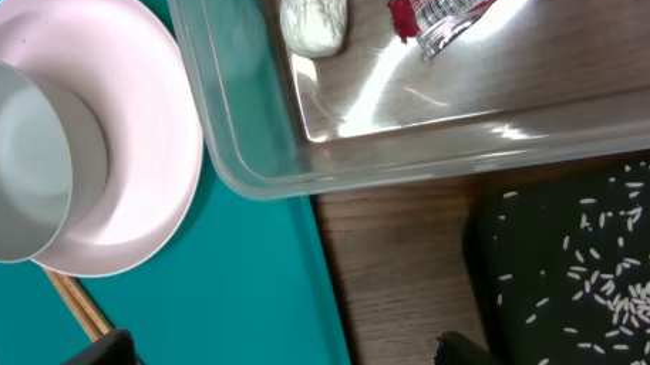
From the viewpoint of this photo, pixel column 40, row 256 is 29 cm away.
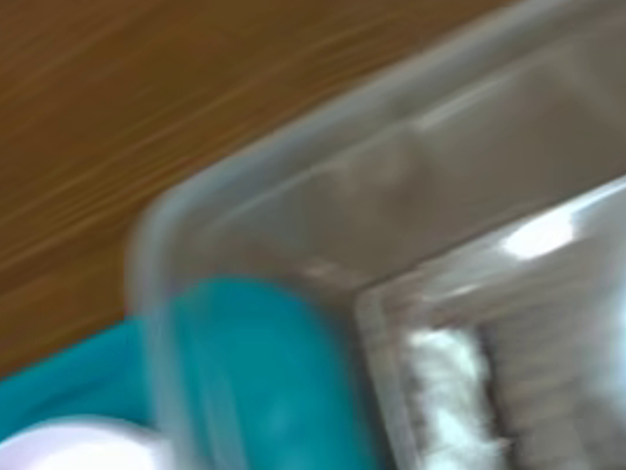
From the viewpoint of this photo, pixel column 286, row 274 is 23 cm away.
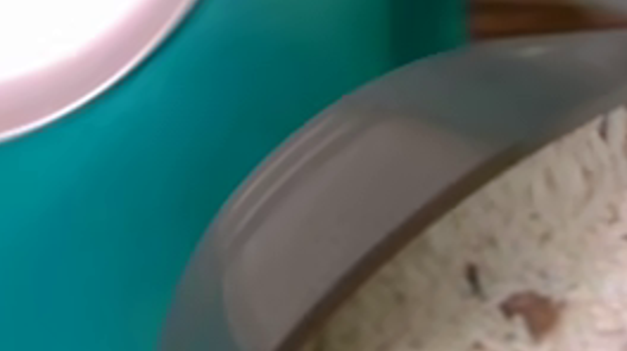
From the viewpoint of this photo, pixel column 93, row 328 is 22 cm away.
